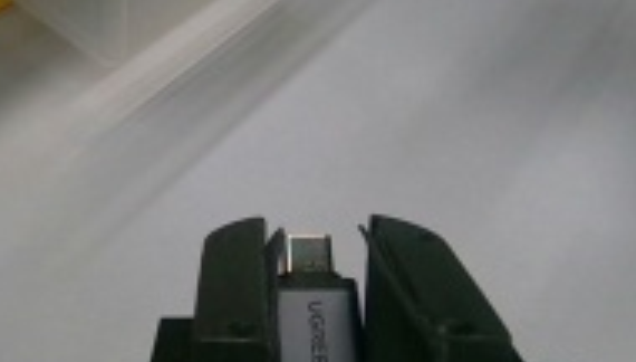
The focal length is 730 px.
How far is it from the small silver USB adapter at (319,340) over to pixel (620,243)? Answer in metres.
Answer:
about 0.214 m
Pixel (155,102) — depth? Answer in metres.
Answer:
about 0.265 m
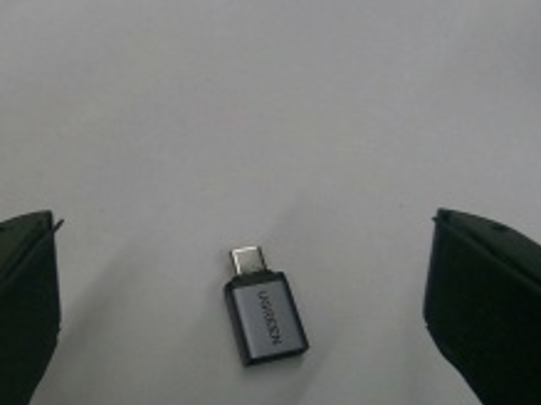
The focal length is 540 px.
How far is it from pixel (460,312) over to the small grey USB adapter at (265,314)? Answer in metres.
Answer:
about 0.042 m
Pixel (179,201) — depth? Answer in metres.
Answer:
about 0.136 m
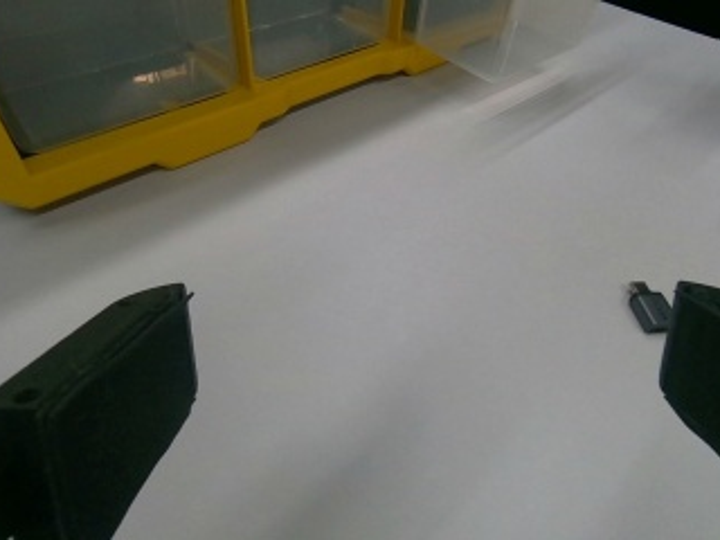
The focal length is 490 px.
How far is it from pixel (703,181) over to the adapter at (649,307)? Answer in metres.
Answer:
about 0.135 m
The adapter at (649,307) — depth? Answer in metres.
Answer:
about 0.206 m
